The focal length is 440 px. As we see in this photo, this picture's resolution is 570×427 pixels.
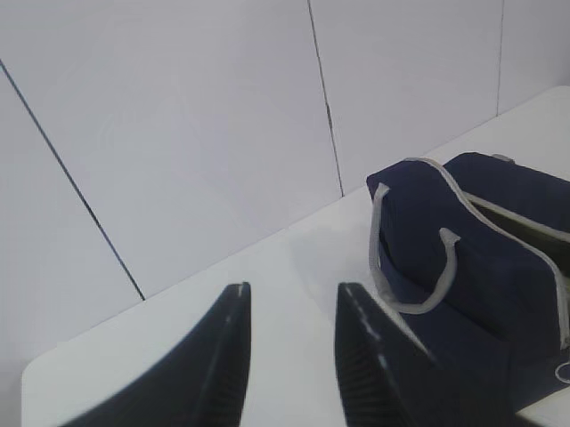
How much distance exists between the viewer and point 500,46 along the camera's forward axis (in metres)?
0.856

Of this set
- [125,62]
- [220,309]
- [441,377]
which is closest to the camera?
[441,377]

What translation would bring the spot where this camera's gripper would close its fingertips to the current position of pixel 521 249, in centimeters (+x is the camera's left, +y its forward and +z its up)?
(-19.0, 24.0, -0.9)

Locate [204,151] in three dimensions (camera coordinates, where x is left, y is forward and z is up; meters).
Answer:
(0.121, 0.658, 0.072)

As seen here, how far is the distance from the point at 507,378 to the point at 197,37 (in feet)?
1.723

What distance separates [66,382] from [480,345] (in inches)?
21.68

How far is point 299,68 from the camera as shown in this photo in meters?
0.671

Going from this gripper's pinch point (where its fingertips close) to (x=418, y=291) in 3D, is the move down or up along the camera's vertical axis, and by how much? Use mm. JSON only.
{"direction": "down", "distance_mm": 69}

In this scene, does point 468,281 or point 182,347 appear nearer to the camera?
point 182,347

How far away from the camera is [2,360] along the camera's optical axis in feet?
2.151

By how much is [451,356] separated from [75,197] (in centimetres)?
50.8

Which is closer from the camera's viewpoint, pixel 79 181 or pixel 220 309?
pixel 220 309

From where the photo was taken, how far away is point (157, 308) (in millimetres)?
706

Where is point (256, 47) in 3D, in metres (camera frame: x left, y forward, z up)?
(0.040, 0.625, 0.216)

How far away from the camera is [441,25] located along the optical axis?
0.764m

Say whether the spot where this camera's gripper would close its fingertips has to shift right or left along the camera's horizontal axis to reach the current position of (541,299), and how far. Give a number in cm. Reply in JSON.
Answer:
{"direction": "right", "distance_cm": 20.5}

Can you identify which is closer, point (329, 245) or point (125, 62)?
point (125, 62)

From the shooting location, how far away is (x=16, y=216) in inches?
22.67

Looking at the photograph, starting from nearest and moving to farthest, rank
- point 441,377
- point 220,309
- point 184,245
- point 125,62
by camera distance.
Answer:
1. point 441,377
2. point 220,309
3. point 125,62
4. point 184,245

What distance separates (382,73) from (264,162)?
255 millimetres

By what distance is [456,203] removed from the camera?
0.421 m

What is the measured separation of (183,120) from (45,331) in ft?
1.258

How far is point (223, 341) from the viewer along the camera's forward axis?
0.283 feet

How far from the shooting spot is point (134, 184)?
630 mm

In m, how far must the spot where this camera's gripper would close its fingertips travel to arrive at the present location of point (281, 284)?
0.577

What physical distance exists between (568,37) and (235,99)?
30.07 inches

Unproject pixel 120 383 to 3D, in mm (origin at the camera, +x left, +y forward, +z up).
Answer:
(226, 606, -253)
